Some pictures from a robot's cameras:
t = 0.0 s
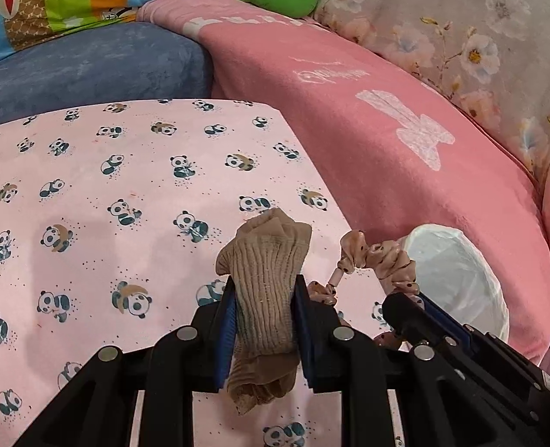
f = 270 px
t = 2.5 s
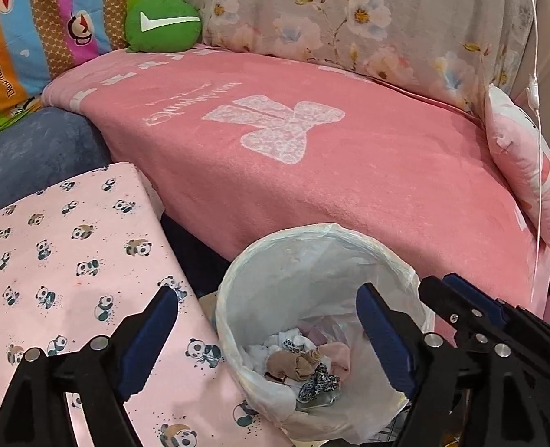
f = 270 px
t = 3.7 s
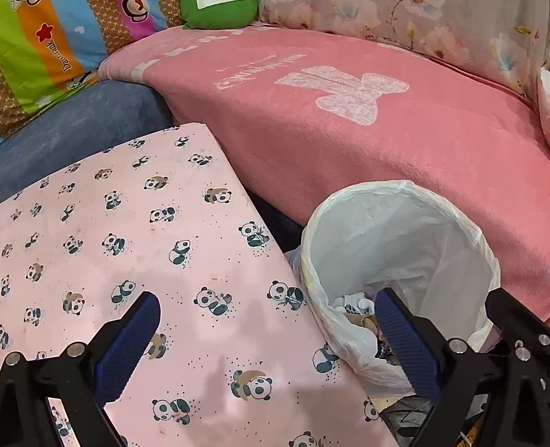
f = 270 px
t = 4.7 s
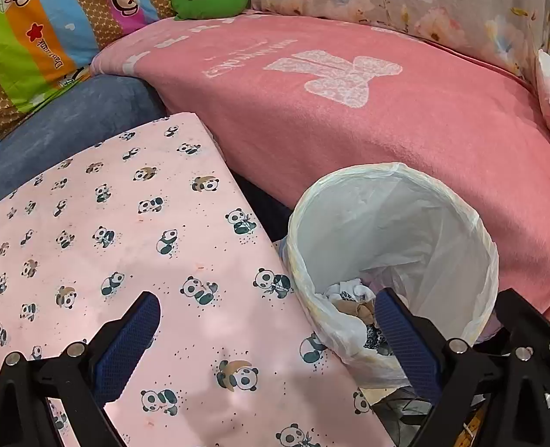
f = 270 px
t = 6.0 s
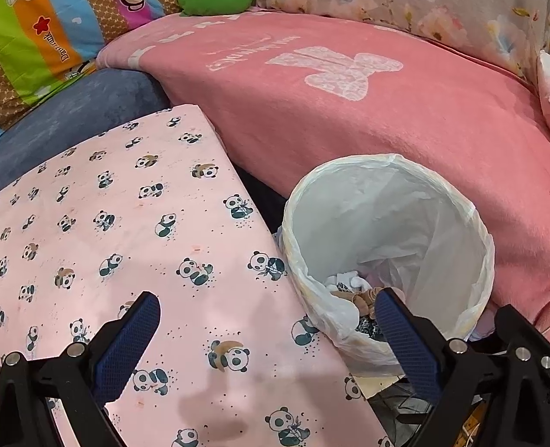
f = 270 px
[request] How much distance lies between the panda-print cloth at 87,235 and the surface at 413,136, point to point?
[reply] Around 442 mm.
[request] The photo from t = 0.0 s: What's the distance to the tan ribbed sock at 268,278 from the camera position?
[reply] That's 107 mm.
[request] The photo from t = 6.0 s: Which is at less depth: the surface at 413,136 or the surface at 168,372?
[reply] The surface at 168,372 is closest.
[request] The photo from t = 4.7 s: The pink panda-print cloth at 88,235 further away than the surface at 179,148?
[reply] no
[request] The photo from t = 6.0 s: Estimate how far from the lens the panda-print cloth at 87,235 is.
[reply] 275 mm from the camera.
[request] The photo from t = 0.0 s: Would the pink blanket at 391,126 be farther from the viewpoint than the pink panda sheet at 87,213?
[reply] yes
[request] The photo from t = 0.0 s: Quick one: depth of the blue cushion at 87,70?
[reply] The camera is 389 mm from the blue cushion at 87,70.
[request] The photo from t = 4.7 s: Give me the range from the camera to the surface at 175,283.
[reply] Looks like 247 mm.
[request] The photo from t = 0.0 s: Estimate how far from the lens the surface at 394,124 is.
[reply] The surface at 394,124 sits about 427 mm away.
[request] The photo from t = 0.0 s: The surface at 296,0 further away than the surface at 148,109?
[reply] yes
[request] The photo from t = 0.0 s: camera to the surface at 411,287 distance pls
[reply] 135 mm or so.
